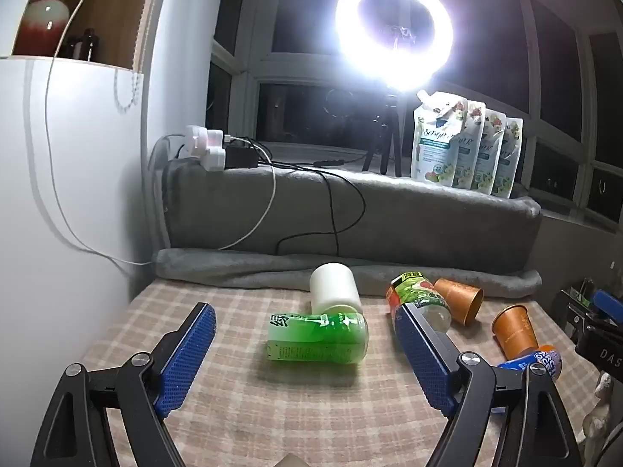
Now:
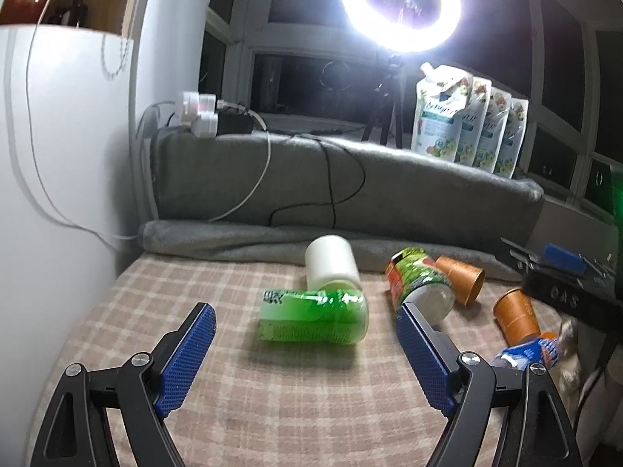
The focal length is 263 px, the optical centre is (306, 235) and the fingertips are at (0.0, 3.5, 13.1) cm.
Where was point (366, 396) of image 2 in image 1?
[366, 411]
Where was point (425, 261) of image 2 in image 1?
[423, 284]
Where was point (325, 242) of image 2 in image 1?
[328, 268]
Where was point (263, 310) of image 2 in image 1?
[270, 333]
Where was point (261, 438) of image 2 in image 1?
[267, 448]
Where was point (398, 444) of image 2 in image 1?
[396, 454]
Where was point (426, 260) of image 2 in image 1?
[423, 283]
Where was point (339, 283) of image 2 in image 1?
[341, 307]
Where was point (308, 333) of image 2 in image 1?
[312, 354]
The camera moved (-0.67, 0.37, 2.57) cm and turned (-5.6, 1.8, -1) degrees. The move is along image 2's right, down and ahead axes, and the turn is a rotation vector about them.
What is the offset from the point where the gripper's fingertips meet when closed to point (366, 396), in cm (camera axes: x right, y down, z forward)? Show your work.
In image 1: (366, 411)
Lens distortion: too large to triangulate
Depth by eye ~ 23.0 cm
Right of the camera ~ 6.3 cm
Down from the camera ~ 16.7 cm
Offset = (right, down, depth) - fingertips = (6.3, 16.7, 23.0) - (0.0, 3.5, 13.1) = (6.3, 13.2, 9.9) cm
Is that point where the fingertips would close? no
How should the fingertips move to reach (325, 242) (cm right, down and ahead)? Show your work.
In image 1: (328, 268)
Lens distortion: small
Corrected for the turn = (328, 268) rotated by (5.6, -1.8, 1) degrees = (319, 242)
Disparity in x = 319 - 325 = -6 px, too small to triangulate
Depth by eye ~ 37.3 cm
Right of the camera = (x - centre x) * depth / focal length = (325 - 306) * 37.3 / 263 = 2.7 cm
Down from the camera = (y - centre y) * depth / focal length = (242 - 235) * 37.3 / 263 = 1.0 cm
Offset = (right, down, depth) - fingertips = (2.7, 1.0, 37.3) - (0.0, 3.5, 13.1) = (2.7, -2.5, 24.2) cm
Is that point where the fingertips would close? no
